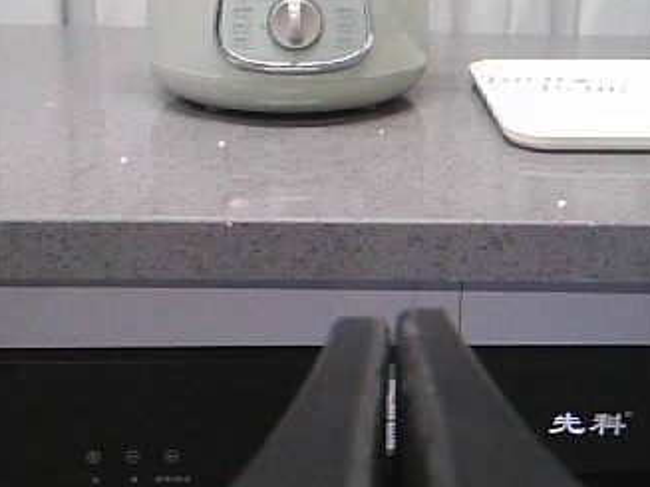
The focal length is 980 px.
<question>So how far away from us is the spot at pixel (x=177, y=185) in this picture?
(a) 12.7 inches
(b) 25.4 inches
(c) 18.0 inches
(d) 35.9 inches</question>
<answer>b</answer>
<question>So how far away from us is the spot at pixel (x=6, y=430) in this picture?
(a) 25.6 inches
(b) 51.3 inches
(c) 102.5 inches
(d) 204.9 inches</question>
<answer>a</answer>
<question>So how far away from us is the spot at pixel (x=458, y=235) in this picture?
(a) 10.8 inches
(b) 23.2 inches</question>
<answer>b</answer>
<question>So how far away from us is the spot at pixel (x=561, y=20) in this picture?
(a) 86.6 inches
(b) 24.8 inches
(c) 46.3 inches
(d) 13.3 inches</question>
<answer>c</answer>
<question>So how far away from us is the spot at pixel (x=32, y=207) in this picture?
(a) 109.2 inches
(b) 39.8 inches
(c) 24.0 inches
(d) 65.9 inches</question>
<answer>c</answer>
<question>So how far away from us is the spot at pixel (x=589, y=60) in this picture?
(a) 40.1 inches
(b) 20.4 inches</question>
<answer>a</answer>
